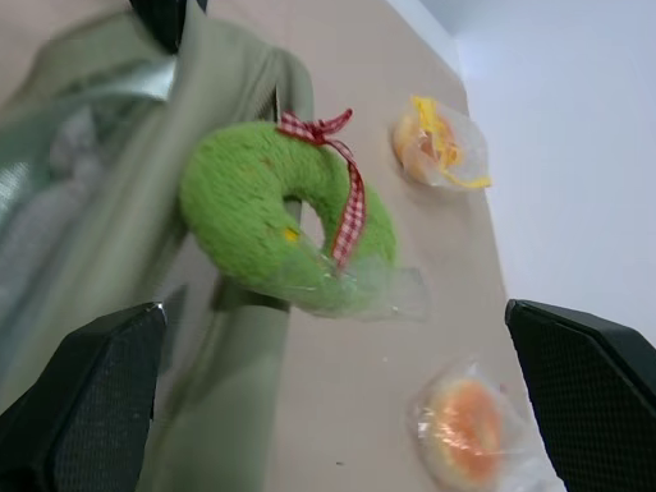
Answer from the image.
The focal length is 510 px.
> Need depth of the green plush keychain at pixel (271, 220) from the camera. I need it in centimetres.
13.4
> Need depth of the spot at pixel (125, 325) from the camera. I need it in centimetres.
8.1
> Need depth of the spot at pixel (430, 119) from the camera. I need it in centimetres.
58.8
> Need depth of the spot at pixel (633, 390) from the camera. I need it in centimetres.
6.9
